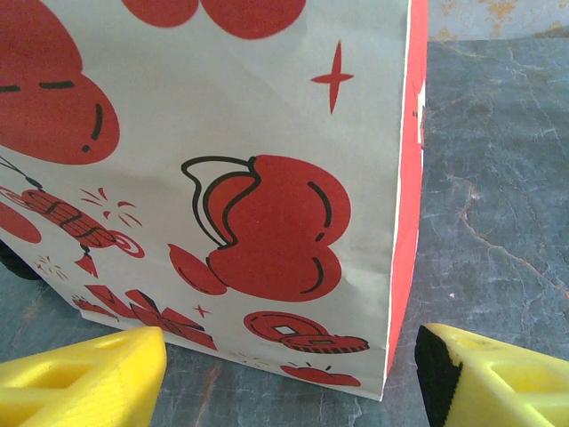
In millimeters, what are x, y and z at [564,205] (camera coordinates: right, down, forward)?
(205, -7, 250)

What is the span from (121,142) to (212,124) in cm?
3.1

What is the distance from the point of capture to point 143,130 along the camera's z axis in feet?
0.305

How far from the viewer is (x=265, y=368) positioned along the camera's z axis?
0.198m

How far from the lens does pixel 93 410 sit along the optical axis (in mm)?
66

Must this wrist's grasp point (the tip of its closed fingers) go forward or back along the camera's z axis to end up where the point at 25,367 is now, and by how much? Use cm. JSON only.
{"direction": "back", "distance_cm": 2.4}

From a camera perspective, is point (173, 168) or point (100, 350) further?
point (173, 168)

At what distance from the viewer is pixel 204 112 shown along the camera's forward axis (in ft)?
0.275

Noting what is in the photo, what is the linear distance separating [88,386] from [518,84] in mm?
470

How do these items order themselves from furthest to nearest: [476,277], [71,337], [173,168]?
1. [71,337]
2. [476,277]
3. [173,168]

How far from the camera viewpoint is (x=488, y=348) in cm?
7.4

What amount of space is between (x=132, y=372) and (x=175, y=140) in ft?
0.189

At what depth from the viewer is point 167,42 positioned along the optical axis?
7.4cm

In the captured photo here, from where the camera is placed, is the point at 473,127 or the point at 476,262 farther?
the point at 473,127

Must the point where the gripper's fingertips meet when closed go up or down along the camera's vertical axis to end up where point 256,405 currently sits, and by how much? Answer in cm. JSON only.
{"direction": "down", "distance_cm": 7.0}

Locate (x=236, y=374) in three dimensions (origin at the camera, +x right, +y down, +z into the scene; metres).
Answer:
(-0.025, 0.094, 0.205)

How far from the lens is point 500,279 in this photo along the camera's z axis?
0.217 m

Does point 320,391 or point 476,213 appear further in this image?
point 476,213

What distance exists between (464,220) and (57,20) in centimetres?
26.3

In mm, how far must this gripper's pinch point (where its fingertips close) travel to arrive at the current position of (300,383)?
118

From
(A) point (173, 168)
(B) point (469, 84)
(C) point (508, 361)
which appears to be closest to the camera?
(C) point (508, 361)

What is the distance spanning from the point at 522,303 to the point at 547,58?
1.181 ft

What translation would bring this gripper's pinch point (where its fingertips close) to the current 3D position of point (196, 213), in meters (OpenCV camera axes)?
(-0.028, -0.035, 0.018)

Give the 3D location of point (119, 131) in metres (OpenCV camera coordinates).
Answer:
(-0.044, -0.023, 0.096)

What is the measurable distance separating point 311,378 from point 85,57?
174mm

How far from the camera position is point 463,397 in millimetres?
69

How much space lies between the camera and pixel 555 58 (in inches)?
16.03
